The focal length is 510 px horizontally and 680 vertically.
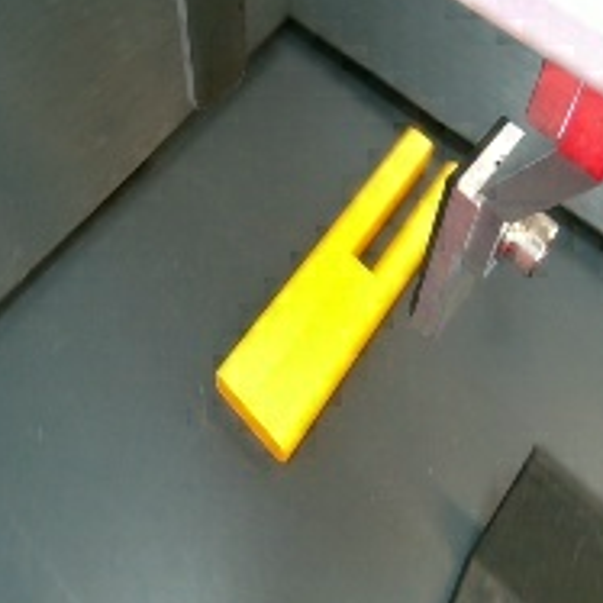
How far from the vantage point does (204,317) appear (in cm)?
23.5

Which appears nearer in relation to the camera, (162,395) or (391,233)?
(162,395)

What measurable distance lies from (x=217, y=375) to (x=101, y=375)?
2.13 inches

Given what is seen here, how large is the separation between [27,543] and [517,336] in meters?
0.223

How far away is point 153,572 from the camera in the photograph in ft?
0.625

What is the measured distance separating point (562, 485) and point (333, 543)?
8.4cm

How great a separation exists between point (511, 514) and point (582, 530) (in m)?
0.023

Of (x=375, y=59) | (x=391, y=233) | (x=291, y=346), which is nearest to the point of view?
(x=291, y=346)

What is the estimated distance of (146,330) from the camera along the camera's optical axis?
230mm

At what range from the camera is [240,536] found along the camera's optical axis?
199 millimetres

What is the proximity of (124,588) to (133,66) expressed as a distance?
18.4 centimetres

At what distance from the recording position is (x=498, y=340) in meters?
0.245

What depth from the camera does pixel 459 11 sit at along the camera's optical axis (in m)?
0.279

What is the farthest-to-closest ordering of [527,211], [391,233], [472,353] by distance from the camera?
1. [391,233]
2. [472,353]
3. [527,211]

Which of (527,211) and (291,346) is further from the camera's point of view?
(291,346)

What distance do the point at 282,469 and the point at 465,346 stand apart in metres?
0.098

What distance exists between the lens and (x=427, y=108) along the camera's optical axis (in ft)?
0.946

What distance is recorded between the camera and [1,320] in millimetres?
225

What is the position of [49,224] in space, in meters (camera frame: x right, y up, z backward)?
(-0.119, 0.027, -0.232)

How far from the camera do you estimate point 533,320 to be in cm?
25.1

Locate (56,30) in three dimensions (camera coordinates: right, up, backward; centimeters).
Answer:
(-11.4, 9.5, -22.6)

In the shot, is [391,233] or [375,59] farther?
[375,59]

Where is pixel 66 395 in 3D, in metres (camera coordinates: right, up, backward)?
(-0.102, -0.030, -0.215)
